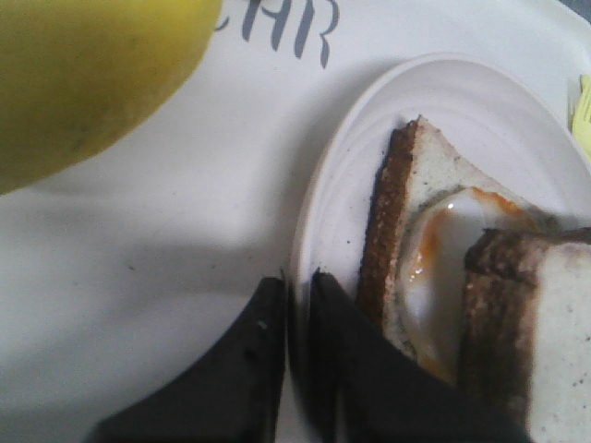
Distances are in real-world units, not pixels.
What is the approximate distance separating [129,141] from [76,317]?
47 mm

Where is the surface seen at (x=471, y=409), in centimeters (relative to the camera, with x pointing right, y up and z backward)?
(2.3, -2.7, -6.0)

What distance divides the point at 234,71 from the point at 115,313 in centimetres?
8.2

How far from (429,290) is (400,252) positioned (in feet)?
0.049

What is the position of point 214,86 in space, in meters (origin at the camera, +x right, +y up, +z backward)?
(-0.026, 0.036, -0.143)

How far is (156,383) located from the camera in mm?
119

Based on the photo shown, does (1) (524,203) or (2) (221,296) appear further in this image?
(1) (524,203)

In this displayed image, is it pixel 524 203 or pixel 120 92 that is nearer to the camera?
pixel 120 92

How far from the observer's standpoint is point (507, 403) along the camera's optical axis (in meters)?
0.121

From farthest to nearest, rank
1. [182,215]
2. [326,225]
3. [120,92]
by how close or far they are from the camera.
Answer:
1. [326,225]
2. [182,215]
3. [120,92]

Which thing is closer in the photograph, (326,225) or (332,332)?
(332,332)

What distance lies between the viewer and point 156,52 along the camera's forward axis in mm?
80

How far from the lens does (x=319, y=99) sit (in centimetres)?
16.7

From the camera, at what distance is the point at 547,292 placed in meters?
0.122

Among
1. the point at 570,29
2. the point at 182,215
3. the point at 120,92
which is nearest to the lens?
the point at 120,92

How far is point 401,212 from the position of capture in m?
0.153

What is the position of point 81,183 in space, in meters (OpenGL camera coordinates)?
(-0.055, 0.005, -0.116)

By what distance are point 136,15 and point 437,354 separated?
0.120 m

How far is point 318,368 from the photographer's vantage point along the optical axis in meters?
0.097

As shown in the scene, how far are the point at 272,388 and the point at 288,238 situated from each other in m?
0.070

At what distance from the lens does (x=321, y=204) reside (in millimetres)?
148

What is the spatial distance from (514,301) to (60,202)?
12.1cm

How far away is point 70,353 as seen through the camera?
0.109 meters
